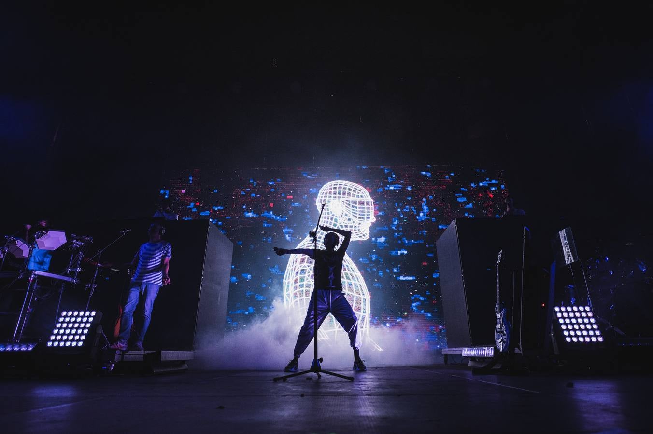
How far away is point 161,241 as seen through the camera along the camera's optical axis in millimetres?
4594

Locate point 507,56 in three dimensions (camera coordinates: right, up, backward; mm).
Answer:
(3476, 3086, -6121)

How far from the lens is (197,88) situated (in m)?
7.03

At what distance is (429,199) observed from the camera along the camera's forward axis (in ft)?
29.3

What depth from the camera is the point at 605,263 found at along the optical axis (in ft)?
18.5

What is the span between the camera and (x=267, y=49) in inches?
251

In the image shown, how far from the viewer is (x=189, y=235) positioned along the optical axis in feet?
17.2

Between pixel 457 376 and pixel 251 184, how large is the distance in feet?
24.3

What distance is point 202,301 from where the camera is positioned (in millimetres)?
5016

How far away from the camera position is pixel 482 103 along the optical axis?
24.1 ft

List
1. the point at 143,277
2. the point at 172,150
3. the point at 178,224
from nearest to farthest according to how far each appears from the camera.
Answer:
the point at 143,277 < the point at 178,224 < the point at 172,150

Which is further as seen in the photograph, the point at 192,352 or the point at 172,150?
the point at 172,150

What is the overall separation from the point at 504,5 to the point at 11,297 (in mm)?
9065

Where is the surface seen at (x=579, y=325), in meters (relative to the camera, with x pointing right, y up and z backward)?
(2.93, -1.26, -3.68)

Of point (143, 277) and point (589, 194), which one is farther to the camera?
point (589, 194)

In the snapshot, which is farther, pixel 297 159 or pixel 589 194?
pixel 297 159

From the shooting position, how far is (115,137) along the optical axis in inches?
282

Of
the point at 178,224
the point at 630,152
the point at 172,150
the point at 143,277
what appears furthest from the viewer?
the point at 172,150

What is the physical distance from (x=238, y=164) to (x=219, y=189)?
906 millimetres

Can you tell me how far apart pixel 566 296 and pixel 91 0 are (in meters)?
8.50

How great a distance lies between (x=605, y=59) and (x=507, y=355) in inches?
237

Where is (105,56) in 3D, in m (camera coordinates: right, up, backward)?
(-3.97, 2.89, -5.72)

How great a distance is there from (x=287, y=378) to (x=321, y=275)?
4.20ft
